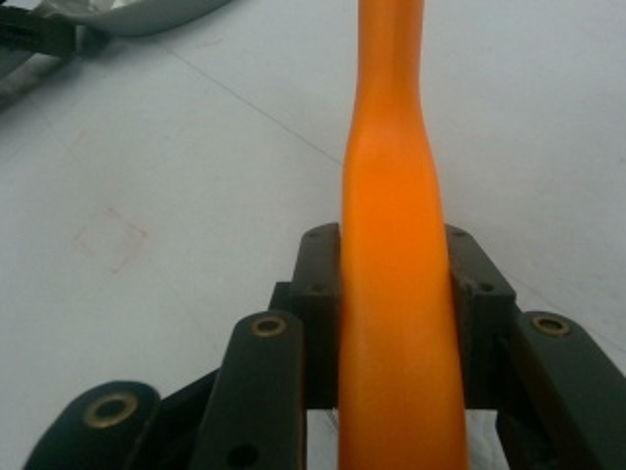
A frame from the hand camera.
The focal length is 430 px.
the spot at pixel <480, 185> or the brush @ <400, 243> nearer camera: brush @ <400, 243>
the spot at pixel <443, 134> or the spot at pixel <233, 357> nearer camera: spot at pixel <233, 357>
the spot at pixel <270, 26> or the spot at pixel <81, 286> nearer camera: spot at pixel <81, 286>
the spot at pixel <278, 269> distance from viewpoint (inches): 7
